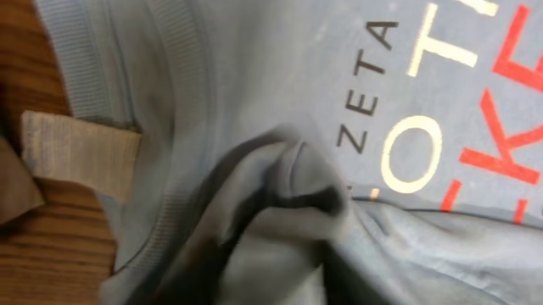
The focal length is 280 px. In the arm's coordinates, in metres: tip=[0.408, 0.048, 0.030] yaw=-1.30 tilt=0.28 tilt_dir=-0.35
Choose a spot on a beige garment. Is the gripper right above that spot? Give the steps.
Beige garment: pixel (21, 198)
Where the gripper would land: (260, 217)
Error right in the image ≈ -0.094 m
Error up in the image ≈ 0.012 m
Image right, in the arm's axes = (cos(yaw), sin(yaw)) = (cos(-1.30), sin(-1.30)) = (0.267, -0.964)
Image up, in the arm's axes = (-sin(yaw), cos(yaw)) = (0.964, 0.267)
Move = error right × image right + error up × image up = -0.094 × (0.267, -0.964) + 0.012 × (0.964, 0.267) = (-0.014, 0.094) m
Target = tip + move = (0.408, 0.048) + (-0.014, 0.094) = (0.394, 0.142) m
Distance to move = √((-0.014)² + 0.094²) = 0.095 m
Lined up (within 0.02 m)? 0.095 ≥ 0.02, so no
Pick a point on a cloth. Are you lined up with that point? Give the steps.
Cloth: pixel (410, 83)
Where the gripper would land: (260, 217)
Error right in the image ≈ 0.071 m
Error up in the image ≈ 0.057 m
Image right, in the arm's axes = (cos(yaw), sin(yaw)) = (cos(-1.30), sin(-1.30)) = (0.267, -0.964)
Image up, in the arm's axes = (-sin(yaw), cos(yaw)) = (0.964, 0.267)
Move = error right × image right + error up × image up = 0.071 × (0.267, -0.964) + 0.057 × (0.964, 0.267) = (0.074, -0.053) m
Target = tip + move = (0.408, 0.048) + (0.074, -0.053) = (0.482, -0.005) m
Distance to move = √(0.074² + (-0.053)²) = 0.091 m
Lined up (within 0.02 m)? 0.091 ≥ 0.02, so no
